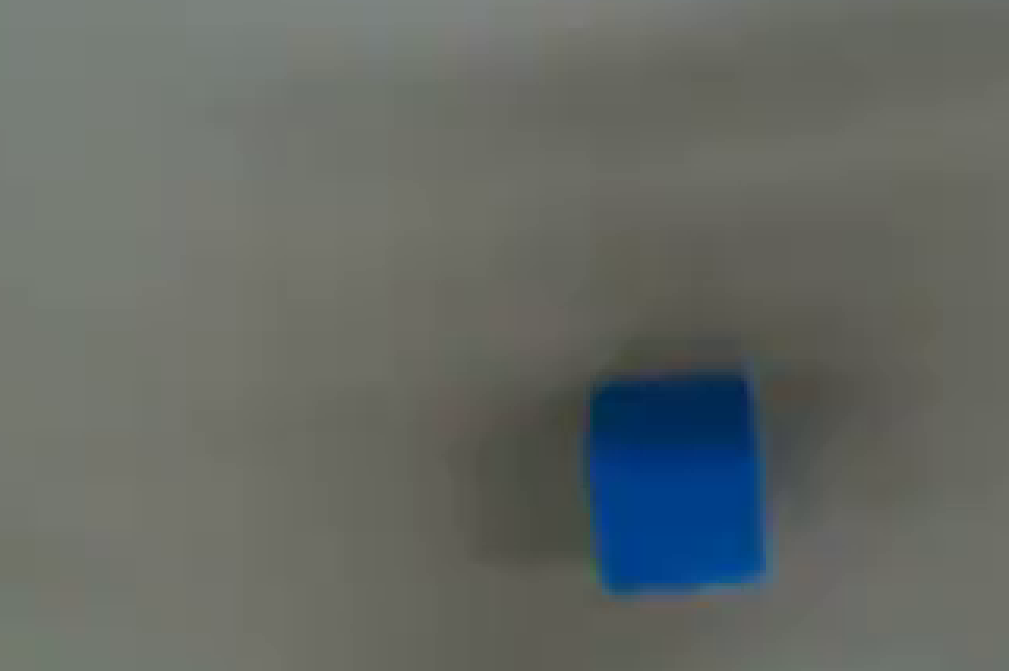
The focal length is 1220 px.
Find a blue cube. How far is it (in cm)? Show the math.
Position in the image: (673, 445)
Endpoints: (666, 379), (684, 589)
Size in the image = √((684 − 666)² + (589 − 379)²) = 211 px
Real size ≈ 6.5 cm
Distance = focal length × real size ÷ size in the image = 1220 × 6.5 ÷ 211 = 37.6 cm
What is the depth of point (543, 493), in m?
0.41
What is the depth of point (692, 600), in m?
0.43
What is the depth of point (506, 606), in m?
0.43
